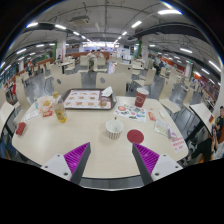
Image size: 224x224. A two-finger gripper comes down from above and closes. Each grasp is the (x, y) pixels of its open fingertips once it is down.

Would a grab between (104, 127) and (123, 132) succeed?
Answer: Yes

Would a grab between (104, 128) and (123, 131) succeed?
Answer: Yes

